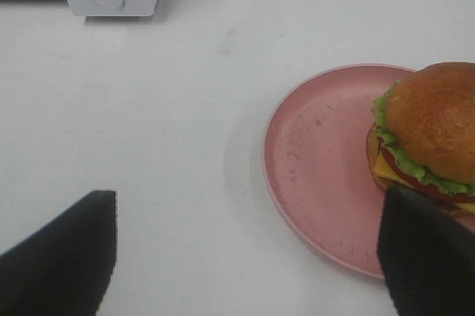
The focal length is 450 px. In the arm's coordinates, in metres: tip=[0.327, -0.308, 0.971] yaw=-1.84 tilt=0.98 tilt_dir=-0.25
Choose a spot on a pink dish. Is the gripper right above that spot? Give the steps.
Pink dish: at (321, 167)
Going straight down, the gripper lands: below the picture
Error right in the picture ≈ 0.066 m
Error up in the picture ≈ 0.141 m
Picture right, in the arm's axes = (cos(yaw), sin(yaw)) = (cos(-1.84), sin(-1.84)) = (-0.266, -0.964)
Picture up, in the arm's axes = (-sin(yaw), cos(yaw)) = (0.964, -0.266)
Move = error right × picture right + error up × picture up = 0.066 × (-0.266, -0.964) + 0.141 × (0.964, -0.266) = (0.118, -0.101) m
New position = tip + move = (0.327, -0.308) + (0.118, -0.101) = (0.445, -0.409) m
Length of the move = √(0.118² + (-0.101)²) = 0.155 m
Lined up (within 0.02 m)? 0.155 ≥ 0.02, so no
